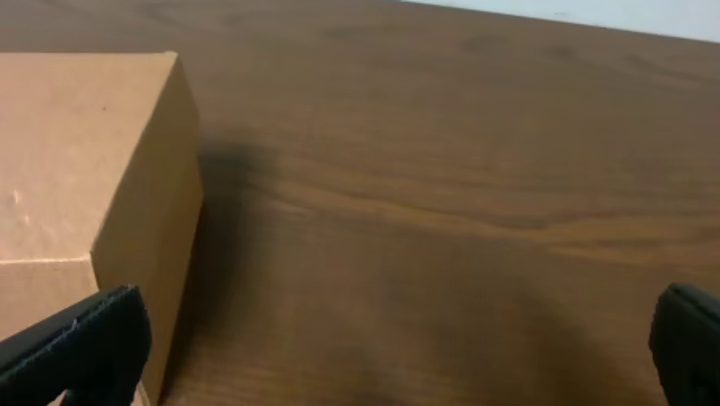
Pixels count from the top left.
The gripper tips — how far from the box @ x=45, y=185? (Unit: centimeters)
14.5 cm

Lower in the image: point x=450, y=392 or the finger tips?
point x=450, y=392

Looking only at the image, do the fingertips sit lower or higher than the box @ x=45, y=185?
lower

